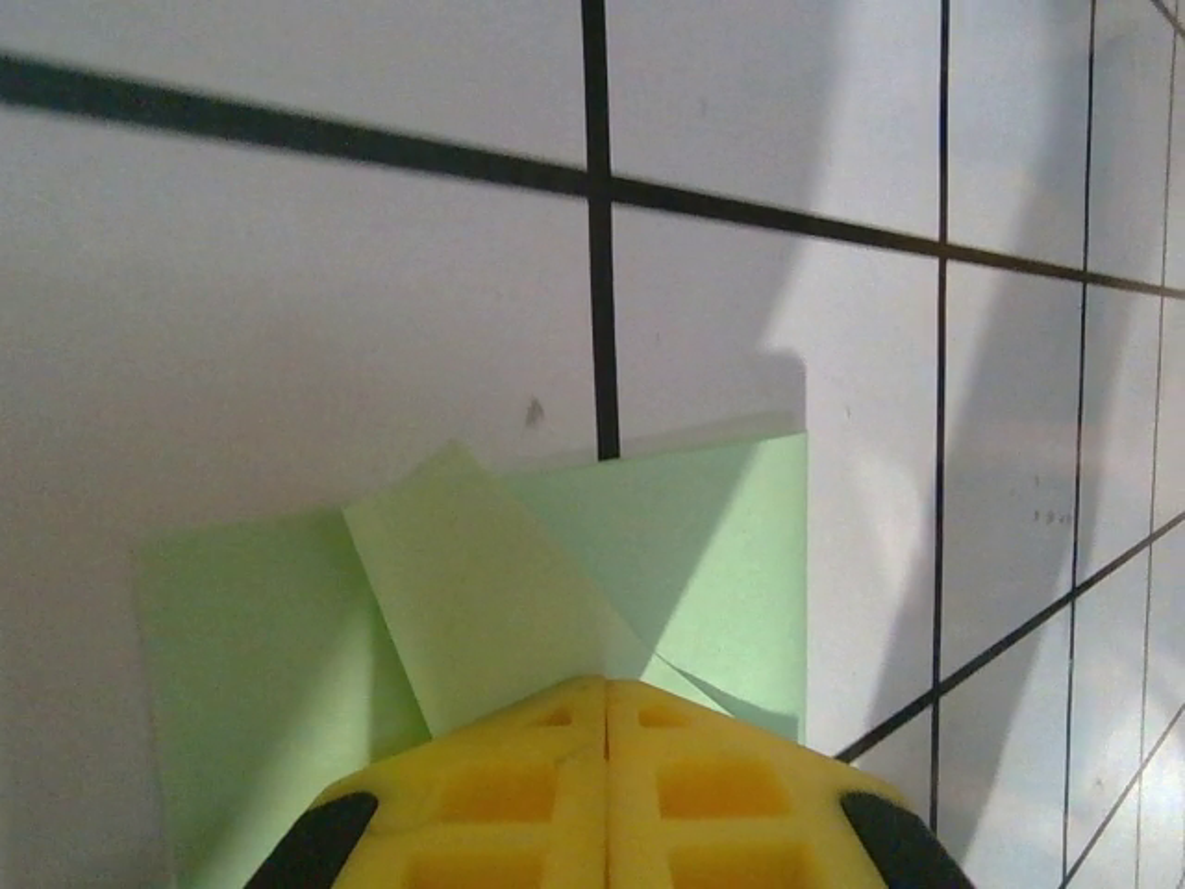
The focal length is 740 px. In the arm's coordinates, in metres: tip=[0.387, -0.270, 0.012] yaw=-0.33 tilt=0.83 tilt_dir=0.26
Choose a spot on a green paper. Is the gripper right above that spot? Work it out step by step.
Green paper: pixel (282, 689)
Where the gripper would land: (584, 708)
Offset right in the image ≈ -0.038 m
Offset up in the image ≈ 0.011 m
Image right, in the arm's axes = (cos(yaw), sin(yaw)) = (cos(-0.33), sin(-0.33)) = (0.946, -0.324)
Image up, in the arm's axes = (-sin(yaw), cos(yaw)) = (0.324, 0.946)
Move = offset right × image right + offset up × image up = -0.038 × (0.946, -0.324) + 0.011 × (0.324, 0.946) = (-0.032, 0.023) m
Target = tip + move = (0.387, -0.270) + (-0.032, 0.023) = (0.355, -0.247) m
Distance to move = √((-0.032)² + 0.023²) = 0.039 m
Lined up (within 0.02 m)? 0.039 ≥ 0.02, so no
